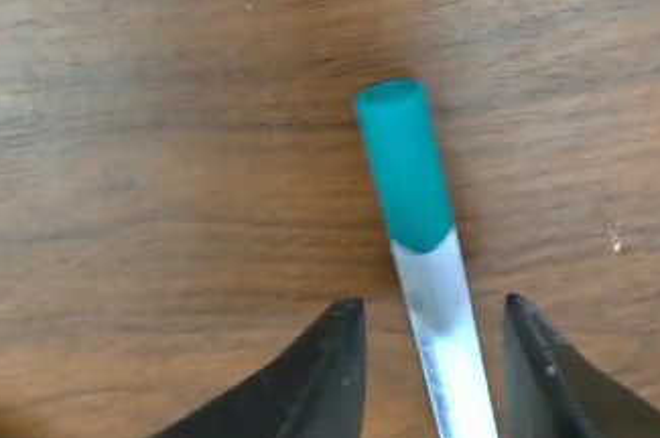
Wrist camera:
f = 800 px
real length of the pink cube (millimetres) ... No pink cube in this image.
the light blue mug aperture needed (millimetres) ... No light blue mug visible.
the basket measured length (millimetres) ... Not in this picture.
